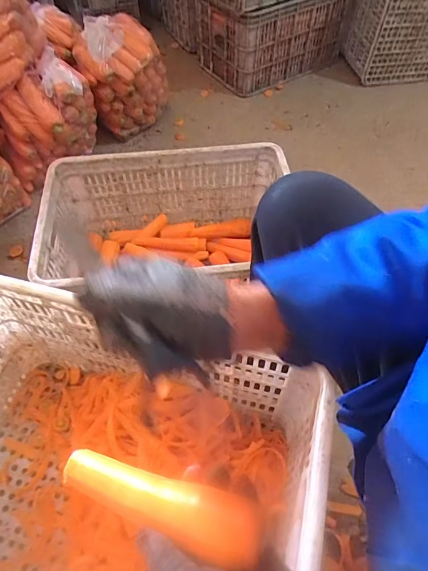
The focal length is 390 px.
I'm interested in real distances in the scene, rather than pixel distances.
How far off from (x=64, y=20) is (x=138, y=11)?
0.77m

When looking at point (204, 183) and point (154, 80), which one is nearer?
point (204, 183)

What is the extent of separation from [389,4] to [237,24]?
552mm

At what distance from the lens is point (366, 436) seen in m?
0.37

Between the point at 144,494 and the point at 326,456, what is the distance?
0.24m

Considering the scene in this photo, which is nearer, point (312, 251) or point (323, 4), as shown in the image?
point (312, 251)

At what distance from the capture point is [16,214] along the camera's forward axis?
1146 mm

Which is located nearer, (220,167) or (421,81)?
(220,167)

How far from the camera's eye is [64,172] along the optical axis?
0.90 meters

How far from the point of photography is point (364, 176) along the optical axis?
4.470 ft

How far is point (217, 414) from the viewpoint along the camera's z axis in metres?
0.74

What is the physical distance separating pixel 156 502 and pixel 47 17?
4.921 ft

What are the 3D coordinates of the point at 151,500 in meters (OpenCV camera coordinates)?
(-0.050, 0.172, 0.310)

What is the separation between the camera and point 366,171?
4.473 ft

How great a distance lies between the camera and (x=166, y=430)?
2.301ft

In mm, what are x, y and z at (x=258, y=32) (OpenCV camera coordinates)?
(164, -928, 1424)

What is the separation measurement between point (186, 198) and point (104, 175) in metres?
0.21

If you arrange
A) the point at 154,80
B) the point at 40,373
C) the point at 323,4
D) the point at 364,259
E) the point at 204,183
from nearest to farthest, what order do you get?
1. the point at 364,259
2. the point at 40,373
3. the point at 204,183
4. the point at 154,80
5. the point at 323,4

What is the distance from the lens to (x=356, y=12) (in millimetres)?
1537

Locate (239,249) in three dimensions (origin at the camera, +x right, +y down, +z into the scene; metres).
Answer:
(0.066, -0.093, 1.010)

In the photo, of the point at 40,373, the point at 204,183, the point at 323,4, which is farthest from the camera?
the point at 323,4

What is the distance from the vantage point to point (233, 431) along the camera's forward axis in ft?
2.42

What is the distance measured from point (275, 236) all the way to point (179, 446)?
44.6 centimetres
